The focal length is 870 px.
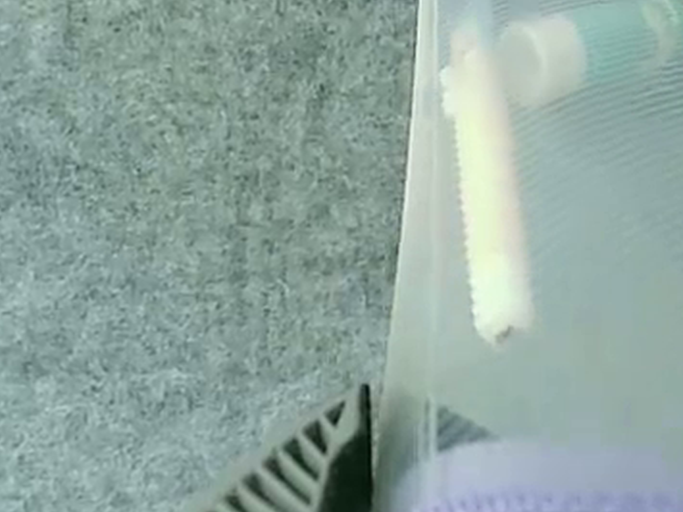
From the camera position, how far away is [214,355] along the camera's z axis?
271 mm

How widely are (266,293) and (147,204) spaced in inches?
1.78

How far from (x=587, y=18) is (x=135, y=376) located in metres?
0.169

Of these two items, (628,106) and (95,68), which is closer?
(628,106)

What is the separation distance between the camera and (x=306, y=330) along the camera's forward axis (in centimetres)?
26.7

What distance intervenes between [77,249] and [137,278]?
0.066ft

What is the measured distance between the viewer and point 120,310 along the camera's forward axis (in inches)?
10.84

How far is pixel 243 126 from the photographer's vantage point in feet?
0.884

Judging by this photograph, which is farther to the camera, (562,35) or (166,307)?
(166,307)

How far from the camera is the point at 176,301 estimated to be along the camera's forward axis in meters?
0.273

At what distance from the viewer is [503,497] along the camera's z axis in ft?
0.319

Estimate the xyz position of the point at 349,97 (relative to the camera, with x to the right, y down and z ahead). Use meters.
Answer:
(0.002, -0.048, 0.265)

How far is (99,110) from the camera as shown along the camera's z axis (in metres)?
0.276

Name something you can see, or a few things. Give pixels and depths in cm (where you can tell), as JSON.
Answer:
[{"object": "green-labelled glue stick", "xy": [641, 31], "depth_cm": 22.0}, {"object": "white stick", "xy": [485, 187]}, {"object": "pouch", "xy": [657, 255]}]

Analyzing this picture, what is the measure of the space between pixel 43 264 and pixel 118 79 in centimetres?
6.1

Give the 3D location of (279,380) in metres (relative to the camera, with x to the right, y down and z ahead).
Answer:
(-0.019, 0.038, 0.268)

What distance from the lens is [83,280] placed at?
27.7 centimetres
